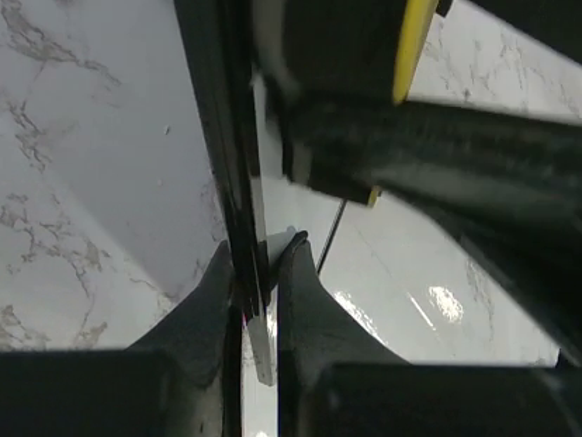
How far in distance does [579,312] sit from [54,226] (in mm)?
163

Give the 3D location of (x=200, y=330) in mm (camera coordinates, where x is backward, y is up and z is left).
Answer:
(-85, -17, 14)

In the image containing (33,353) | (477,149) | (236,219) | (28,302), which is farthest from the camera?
(28,302)

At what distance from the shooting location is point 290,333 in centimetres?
8.5

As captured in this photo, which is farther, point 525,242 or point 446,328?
point 446,328

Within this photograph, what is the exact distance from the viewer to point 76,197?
0.647ft

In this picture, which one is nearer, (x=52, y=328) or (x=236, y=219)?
(x=236, y=219)

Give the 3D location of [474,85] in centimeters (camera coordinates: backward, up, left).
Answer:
(-41.3, 10.1, -13.7)

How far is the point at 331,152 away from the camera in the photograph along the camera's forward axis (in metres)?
0.076

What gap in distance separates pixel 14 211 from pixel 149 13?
99mm

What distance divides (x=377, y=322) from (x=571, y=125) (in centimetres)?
26.0

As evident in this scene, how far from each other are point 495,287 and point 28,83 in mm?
342

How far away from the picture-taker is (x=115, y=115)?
0.209m

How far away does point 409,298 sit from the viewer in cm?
33.6

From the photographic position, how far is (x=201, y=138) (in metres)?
0.237

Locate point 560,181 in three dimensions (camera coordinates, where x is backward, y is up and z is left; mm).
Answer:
(-62, 4, -30)

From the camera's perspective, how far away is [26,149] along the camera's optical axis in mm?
185

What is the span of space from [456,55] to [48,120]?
0.303m

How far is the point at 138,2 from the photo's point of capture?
0.718 ft

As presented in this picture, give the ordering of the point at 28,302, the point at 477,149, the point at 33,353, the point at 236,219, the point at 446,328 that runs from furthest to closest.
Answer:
the point at 446,328 → the point at 28,302 → the point at 236,219 → the point at 477,149 → the point at 33,353

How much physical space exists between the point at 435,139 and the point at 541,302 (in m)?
0.046

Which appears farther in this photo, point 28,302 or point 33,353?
point 28,302

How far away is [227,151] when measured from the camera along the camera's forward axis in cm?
7.0
